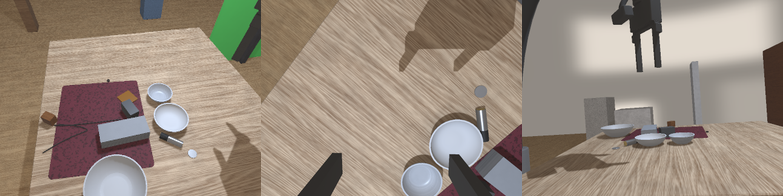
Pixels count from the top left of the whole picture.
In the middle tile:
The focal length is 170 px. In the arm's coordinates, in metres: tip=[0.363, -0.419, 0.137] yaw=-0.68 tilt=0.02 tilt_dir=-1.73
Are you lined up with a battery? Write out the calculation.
Battery: pixel (482, 123)
Going straight down, the gripper lands at: (394, 105)
Error right in the picture ~ 0.171 m
Error up in the picture ~ -0.033 m
Picture right, in the arm's axes = (cos(yaw), sin(yaw)) = (cos(-0.68), sin(-0.68)) = (0.778, -0.629)
Picture up, in the arm's axes = (-sin(yaw), cos(yaw)) = (0.629, 0.778)
Move = error right * picture right + error up * picture up = 0.171 * (0.778, -0.629) + (-0.033) * (0.629, 0.778) = (0.112, -0.133) m
Target = tip + move = (0.363, -0.419) + (0.112, -0.133) = (0.475, -0.552) m
Length of the move = sqrt(0.112**2 + (-0.133)**2) = 0.174 m
Lined up (within 0.02 m)? 0.174 >= 0.02, so no
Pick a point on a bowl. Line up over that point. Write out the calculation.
Bowl: pixel (456, 142)
Going straight down, the gripper lands at: (394, 105)
Error right in the picture ~ 0.127 m
Error up in the picture ~ -0.077 m
Picture right, in the arm's axes = (cos(yaw), sin(yaw)) = (cos(-0.68), sin(-0.68)) = (0.778, -0.629)
Picture up, in the arm's axes = (-sin(yaw), cos(yaw)) = (0.629, 0.778)
Move = error right * picture right + error up * picture up = 0.127 * (0.778, -0.629) + (-0.077) * (0.629, 0.778) = (0.050, -0.140) m
Target = tip + move = (0.363, -0.419) + (0.050, -0.140) = (0.413, -0.559) m
Length of the move = sqrt(0.050**2 + (-0.140)**2) = 0.149 m
Already lined up (within 0.02 m)? 0.149 >= 0.02, so no
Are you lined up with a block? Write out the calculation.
Block: pixel (500, 174)
Going straight down, the gripper lands at: (394, 105)
Error right in the picture ~ 0.203 m
Error up in the picture ~ -0.127 m
Picture right, in the arm's axes = (cos(yaw), sin(yaw)) = (cos(-0.68), sin(-0.68)) = (0.778, -0.629)
Picture up, in the arm's axes = (-sin(yaw), cos(yaw)) = (0.629, 0.778)
Move = error right * picture right + error up * picture up = 0.203 * (0.778, -0.629) + (-0.127) * (0.629, 0.778) = (0.078, -0.226) m
Target = tip + move = (0.363, -0.419) + (0.078, -0.226) = (0.441, -0.645) m
Length of the move = sqrt(0.078**2 + (-0.226)**2) = 0.239 m
Lined up (within 0.02 m)? 0.239 >= 0.02, so no
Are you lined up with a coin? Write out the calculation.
Coin: pixel (480, 91)
Going straight down, the gripper lands at: (394, 105)
Error right in the picture ~ 0.170 m
Error up in the picture ~ 0.027 m
Picture right, in the arm's axes = (cos(yaw), sin(yaw)) = (cos(-0.68), sin(-0.68)) = (0.778, -0.629)
Picture up, in the arm's axes = (-sin(yaw), cos(yaw)) = (0.629, 0.778)
Move = error right * picture right + error up * picture up = 0.170 * (0.778, -0.629) + 0.027 * (0.629, 0.778) = (0.149, -0.086) m
Target = tip + move = (0.363, -0.419) + (0.149, -0.086) = (0.512, -0.505) m
Length of the move = sqrt(0.149**2 + (-0.086)**2) = 0.172 m
Lined up (within 0.02 m)? 0.172 >= 0.02, so no
